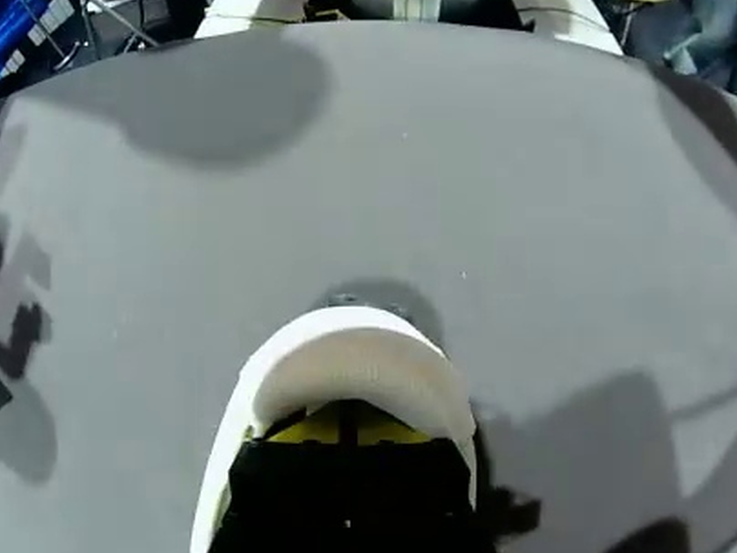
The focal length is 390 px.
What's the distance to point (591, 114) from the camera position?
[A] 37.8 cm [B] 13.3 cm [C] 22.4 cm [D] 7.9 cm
C
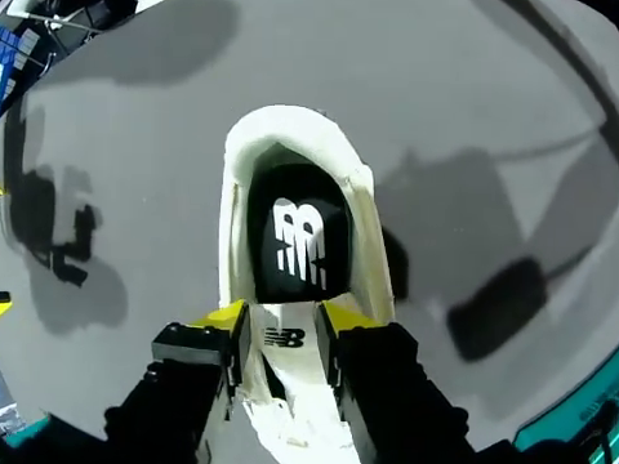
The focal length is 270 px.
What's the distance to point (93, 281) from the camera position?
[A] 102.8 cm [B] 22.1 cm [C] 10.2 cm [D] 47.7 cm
B
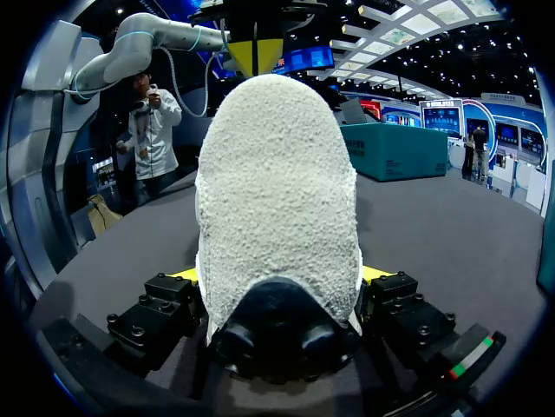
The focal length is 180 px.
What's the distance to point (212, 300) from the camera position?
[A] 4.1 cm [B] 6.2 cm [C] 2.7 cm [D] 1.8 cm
B
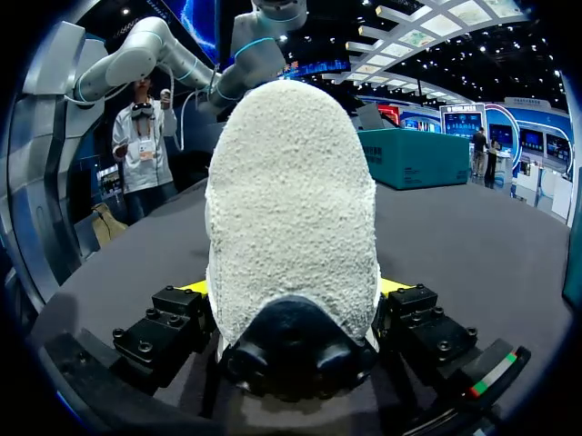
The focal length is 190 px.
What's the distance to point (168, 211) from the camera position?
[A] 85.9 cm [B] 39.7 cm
B
